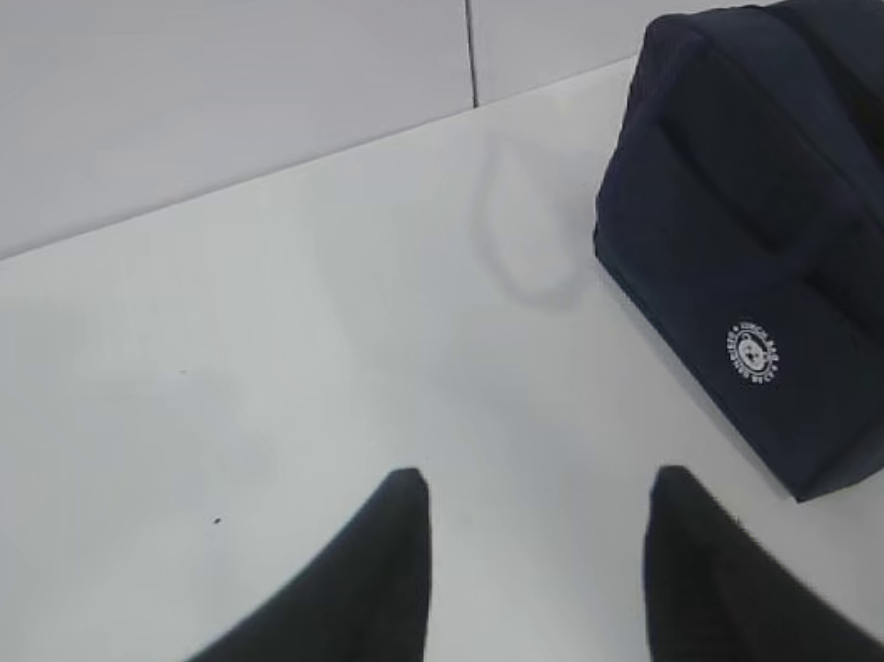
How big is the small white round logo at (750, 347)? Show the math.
True span ≈ 3.3 cm
Opposite edges: (738, 323), (767, 380)
Span in the image = √((767 − 738)² + (380 − 323)²) = 64 px
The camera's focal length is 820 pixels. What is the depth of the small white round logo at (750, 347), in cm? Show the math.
Depth = focal length × true span ÷ span in the image = 820 × 3.3 ÷ 64 = 42.3 cm
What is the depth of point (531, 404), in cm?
48.8
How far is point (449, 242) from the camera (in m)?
0.563
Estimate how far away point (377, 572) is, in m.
0.088
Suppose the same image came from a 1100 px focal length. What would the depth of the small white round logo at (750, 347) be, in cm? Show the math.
Depth = focal length × true span ÷ span in the image = 1100 × 3.3 ÷ 64 = 56.7 cm
